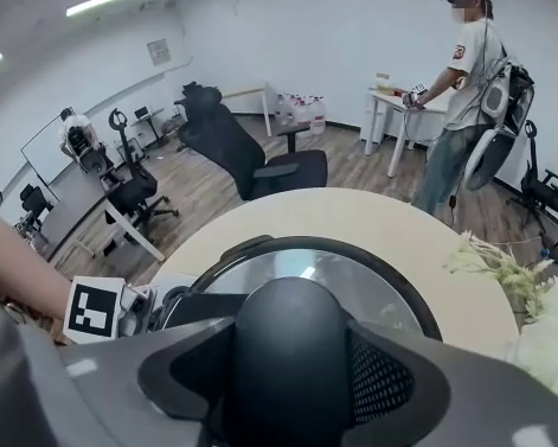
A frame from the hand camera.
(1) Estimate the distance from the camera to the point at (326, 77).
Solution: 2.19 metres
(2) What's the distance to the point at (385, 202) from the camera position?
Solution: 0.52 metres
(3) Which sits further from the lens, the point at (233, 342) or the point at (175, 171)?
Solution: the point at (175, 171)
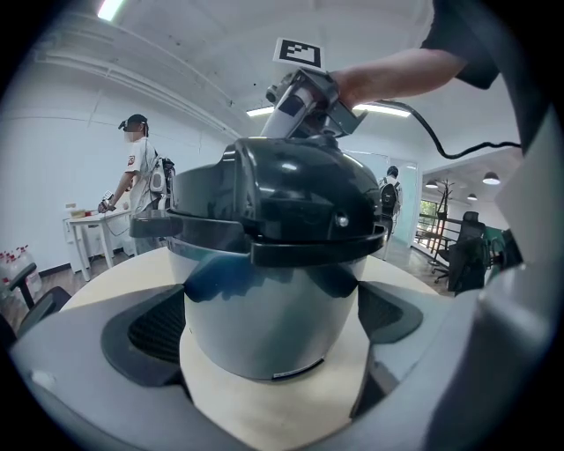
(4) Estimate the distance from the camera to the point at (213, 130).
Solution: 3.10 metres
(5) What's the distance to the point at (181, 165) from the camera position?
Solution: 2.45 metres
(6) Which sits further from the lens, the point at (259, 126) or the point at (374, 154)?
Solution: the point at (259, 126)
